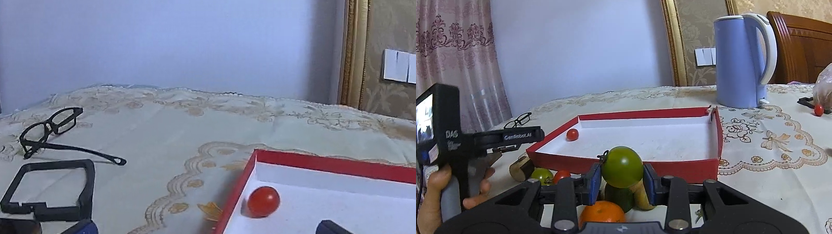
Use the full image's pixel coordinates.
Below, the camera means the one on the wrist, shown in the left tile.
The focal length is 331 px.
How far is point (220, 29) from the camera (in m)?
0.965
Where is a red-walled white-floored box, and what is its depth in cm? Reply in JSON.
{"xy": [385, 172], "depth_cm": 30.7}
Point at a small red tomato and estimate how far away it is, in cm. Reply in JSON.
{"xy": [264, 202], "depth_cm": 27.1}
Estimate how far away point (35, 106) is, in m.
0.619
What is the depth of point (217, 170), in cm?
36.5
